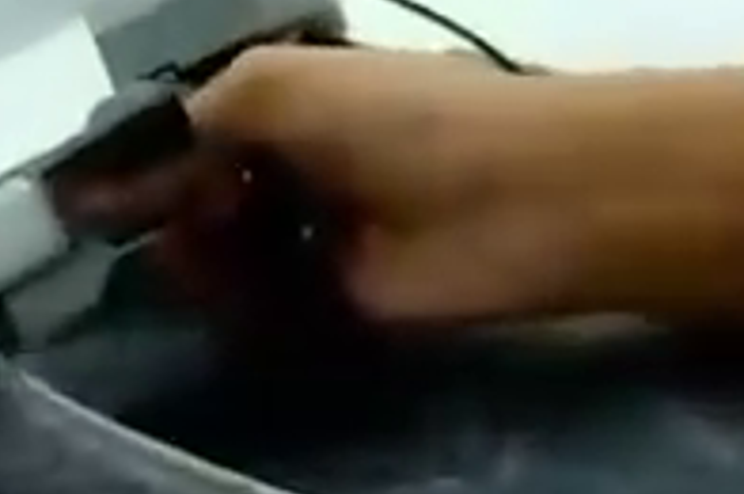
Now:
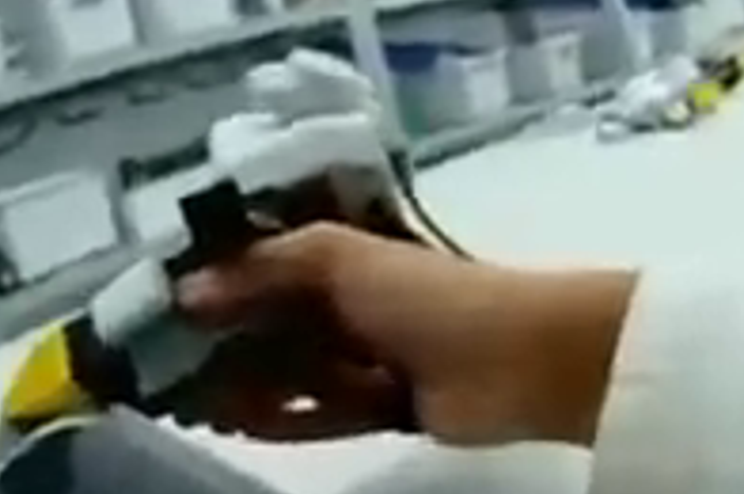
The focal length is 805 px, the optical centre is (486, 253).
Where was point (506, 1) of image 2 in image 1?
out of view
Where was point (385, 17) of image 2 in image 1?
out of view
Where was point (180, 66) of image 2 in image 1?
out of view
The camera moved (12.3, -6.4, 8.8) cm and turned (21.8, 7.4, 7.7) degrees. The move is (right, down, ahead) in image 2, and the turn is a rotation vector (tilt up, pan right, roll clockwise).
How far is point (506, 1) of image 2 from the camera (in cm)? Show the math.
In image 1: out of view, so can't triangulate
Depth ~ 424.1 cm
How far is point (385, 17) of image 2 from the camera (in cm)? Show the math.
In image 1: out of view, so can't triangulate
Depth ~ 368.6 cm
